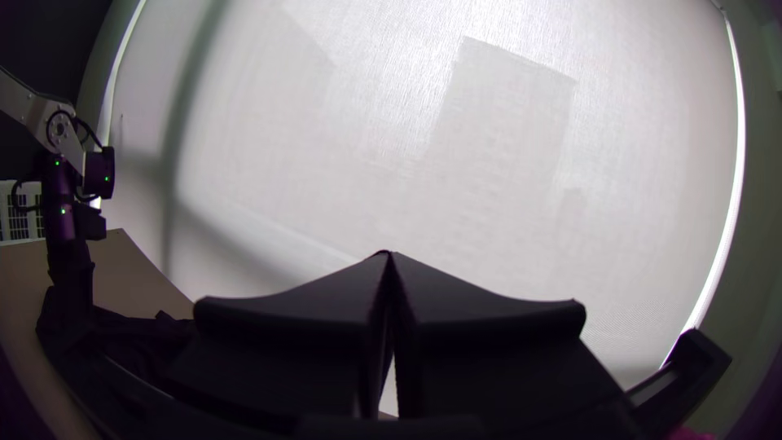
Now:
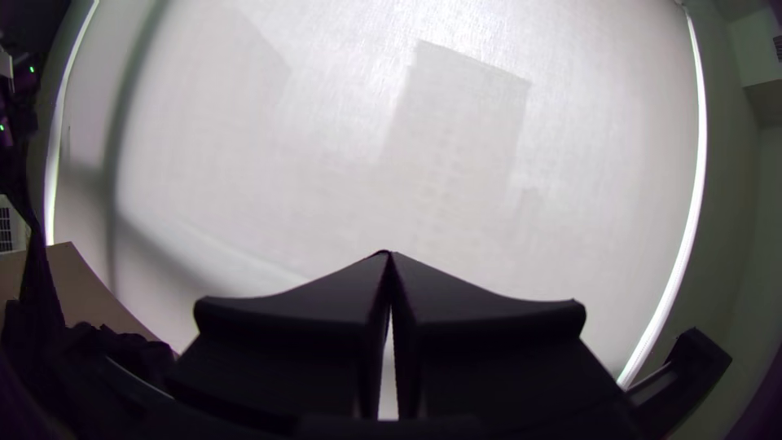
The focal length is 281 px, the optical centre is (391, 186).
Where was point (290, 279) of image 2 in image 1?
hidden
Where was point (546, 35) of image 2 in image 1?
[606, 40]
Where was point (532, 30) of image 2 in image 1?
[594, 35]
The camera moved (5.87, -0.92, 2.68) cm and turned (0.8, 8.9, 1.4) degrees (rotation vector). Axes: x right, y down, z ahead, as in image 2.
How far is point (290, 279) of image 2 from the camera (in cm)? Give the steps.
Match in image 1: hidden, so can't triangulate
Depth ≈ 40.7 cm
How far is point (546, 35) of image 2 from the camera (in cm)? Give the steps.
Match in image 1: (606, 40)
Lens distortion: too large to triangulate
Depth ≈ 37.0 cm
